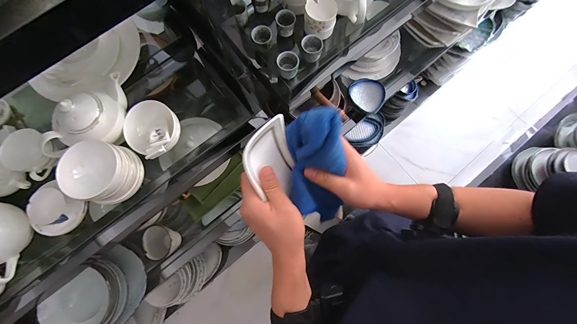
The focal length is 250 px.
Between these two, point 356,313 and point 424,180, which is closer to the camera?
point 356,313

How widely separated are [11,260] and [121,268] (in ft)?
1.02

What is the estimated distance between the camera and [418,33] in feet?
3.24

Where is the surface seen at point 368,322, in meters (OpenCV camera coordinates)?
(0.089, 0.180, 0.282)

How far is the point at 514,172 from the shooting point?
1356mm

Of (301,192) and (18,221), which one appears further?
(18,221)

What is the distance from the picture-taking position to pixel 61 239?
0.60 m

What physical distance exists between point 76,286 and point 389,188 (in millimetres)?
904

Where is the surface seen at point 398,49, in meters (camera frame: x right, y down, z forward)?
(0.428, -0.439, 0.983)

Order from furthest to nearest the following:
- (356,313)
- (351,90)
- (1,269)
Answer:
1. (351,90)
2. (1,269)
3. (356,313)

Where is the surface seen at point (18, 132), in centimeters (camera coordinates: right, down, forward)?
(-53.1, -5.7, 49.7)

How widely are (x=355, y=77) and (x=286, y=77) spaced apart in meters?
0.50

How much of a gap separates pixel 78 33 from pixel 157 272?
0.73 metres

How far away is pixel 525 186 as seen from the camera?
133.1 cm

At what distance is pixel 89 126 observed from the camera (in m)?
0.50

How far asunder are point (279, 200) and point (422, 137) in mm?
1828

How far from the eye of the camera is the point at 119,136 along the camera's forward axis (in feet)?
1.70

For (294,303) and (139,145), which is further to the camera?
(139,145)

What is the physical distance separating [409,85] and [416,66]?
0.508 feet

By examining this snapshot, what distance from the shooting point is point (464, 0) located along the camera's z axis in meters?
0.91

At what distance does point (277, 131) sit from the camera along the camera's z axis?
340 millimetres

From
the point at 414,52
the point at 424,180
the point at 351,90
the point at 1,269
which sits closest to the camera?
the point at 1,269

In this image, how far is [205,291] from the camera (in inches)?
57.99
